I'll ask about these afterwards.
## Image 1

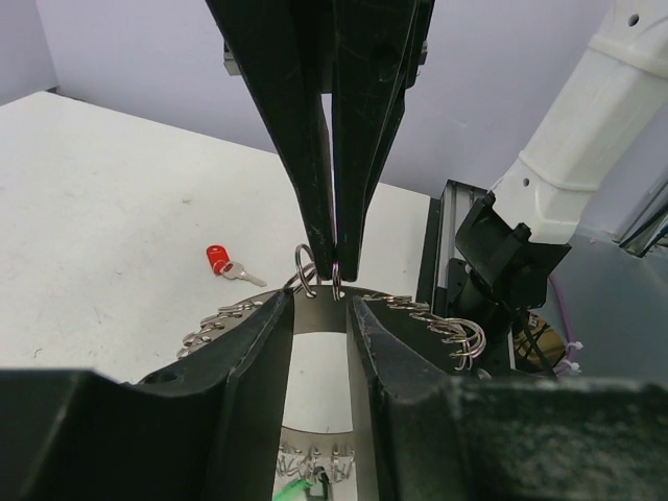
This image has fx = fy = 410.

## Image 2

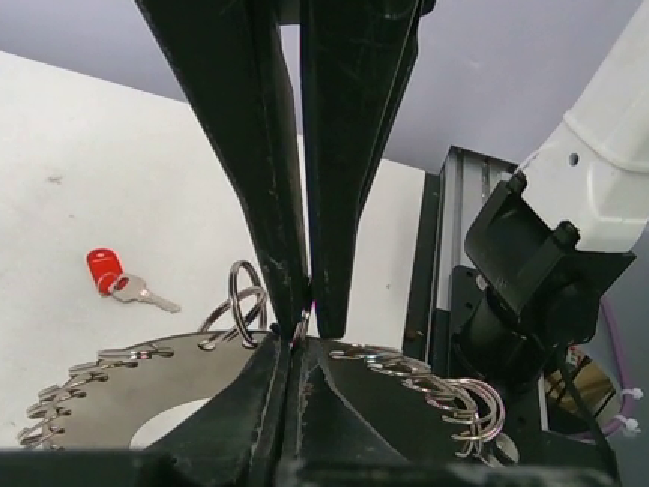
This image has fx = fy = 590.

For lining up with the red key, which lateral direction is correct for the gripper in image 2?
Left.
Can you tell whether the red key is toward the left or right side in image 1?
Left.
